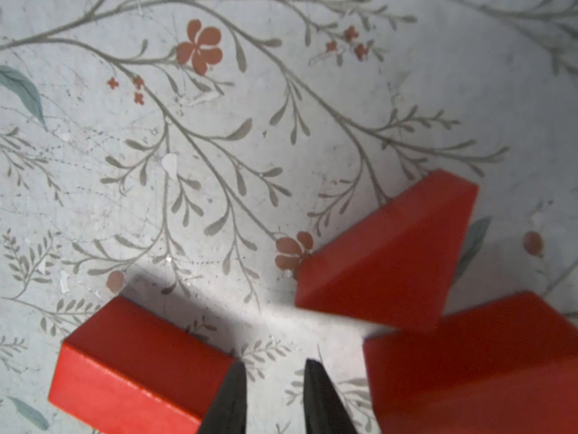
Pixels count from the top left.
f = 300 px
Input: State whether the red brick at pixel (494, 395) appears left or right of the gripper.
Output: Right
